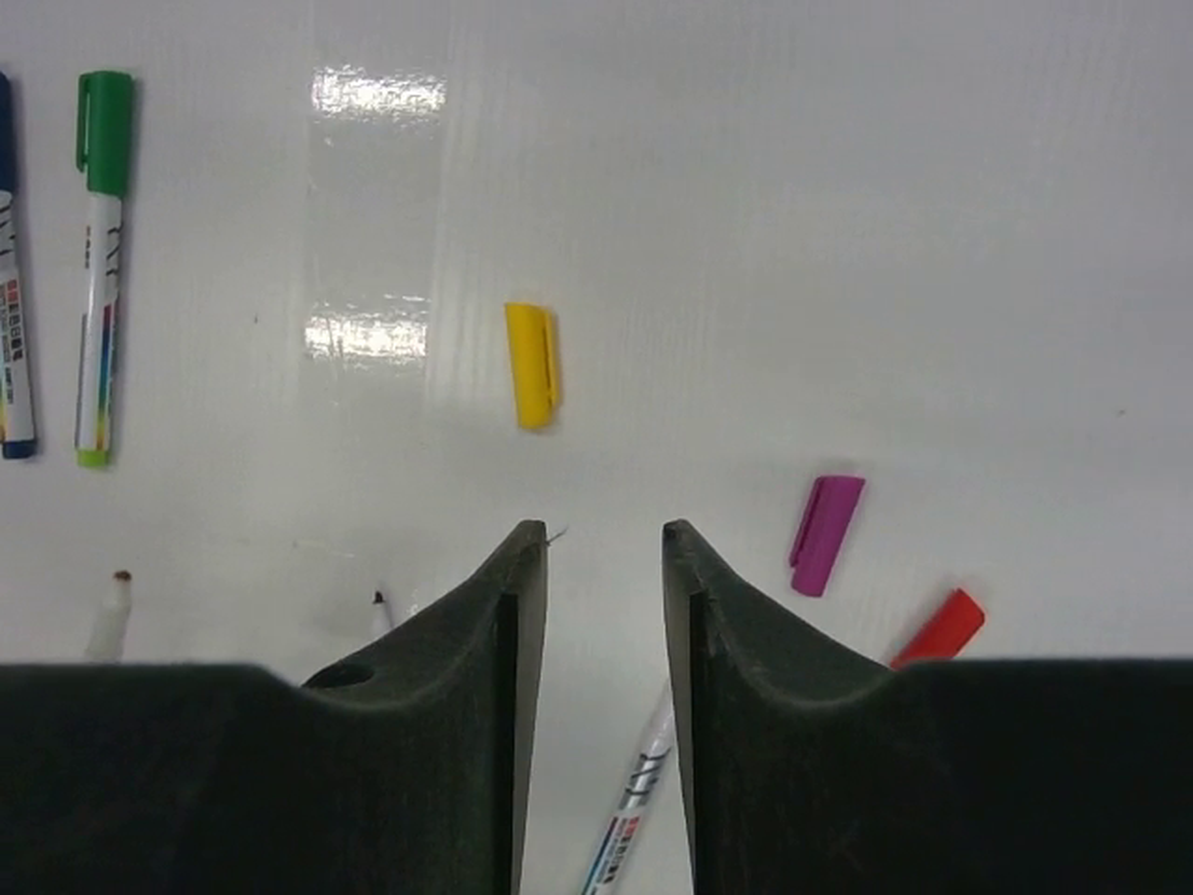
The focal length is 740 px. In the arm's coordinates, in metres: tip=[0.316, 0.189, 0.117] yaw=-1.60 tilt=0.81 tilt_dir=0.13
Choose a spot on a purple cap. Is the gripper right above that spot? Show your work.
Purple cap: pixel (834, 495)
Where the gripper would land: (657, 476)
Gap right in the image ≈ 0.057 m
Gap up in the image ≈ -0.004 m
Image right, in the arm's axes = (cos(yaw), sin(yaw)) = (cos(-1.60), sin(-1.60)) = (-0.029, -1.000)
Image up, in the arm's axes = (-sin(yaw), cos(yaw)) = (1.000, -0.029)
Move = gap right × image right + gap up × image up = 0.057 × (-0.029, -1.000) + (-0.004) × (1.000, -0.029) = (-0.006, -0.057) m
New position = tip + move = (0.316, 0.189) + (-0.006, -0.057) = (0.310, 0.132) m
Length of the move = √((-0.006)² + (-0.057)²) = 0.057 m
Lined up (within 0.02 m)? 0.057 ≥ 0.02, so no
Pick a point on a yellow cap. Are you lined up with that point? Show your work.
Yellow cap: pixel (528, 321)
Where the gripper would land: (657, 476)
Gap right in the image ≈ -0.041 m
Gap up in the image ≈ 0.052 m
Image right, in the arm's axes = (cos(yaw), sin(yaw)) = (cos(-1.60), sin(-1.60)) = (-0.029, -1.000)
Image up, in the arm's axes = (-sin(yaw), cos(yaw)) = (1.000, -0.029)
Move = gap right × image right + gap up × image up = -0.041 × (-0.029, -1.000) + 0.052 × (1.000, -0.029) = (0.053, 0.039) m
New position = tip + move = (0.316, 0.189) + (0.053, 0.039) = (0.369, 0.228) m
Length of the move = √(0.053² + 0.039²) = 0.066 m
Lined up (within 0.02 m)? 0.066 ≥ 0.02, so no
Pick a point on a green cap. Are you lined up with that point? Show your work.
Green cap: pixel (105, 92)
Where the gripper would land: (657, 476)
Gap right in the image ≈ -0.188 m
Gap up in the image ≈ 0.133 m
Image right, in the arm's axes = (cos(yaw), sin(yaw)) = (cos(-1.60), sin(-1.60)) = (-0.029, -1.000)
Image up, in the arm's axes = (-sin(yaw), cos(yaw)) = (1.000, -0.029)
Move = gap right × image right + gap up × image up = -0.188 × (-0.029, -1.000) + 0.133 × (1.000, -0.029) = (0.138, 0.184) m
New position = tip + move = (0.316, 0.189) + (0.138, 0.184) = (0.454, 0.373) m
Length of the move = √(0.138² + 0.184²) = 0.230 m
Lined up (within 0.02 m)? 0.230 ≥ 0.02, so no
